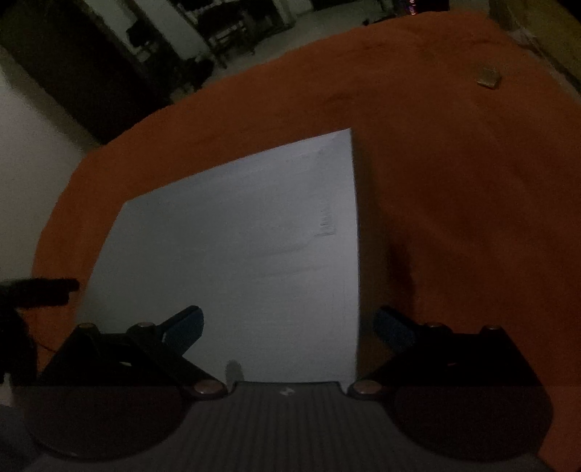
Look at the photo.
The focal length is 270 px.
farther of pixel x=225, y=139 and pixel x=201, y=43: pixel x=201, y=43
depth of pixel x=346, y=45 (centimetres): 57.4
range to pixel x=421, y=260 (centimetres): 30.1
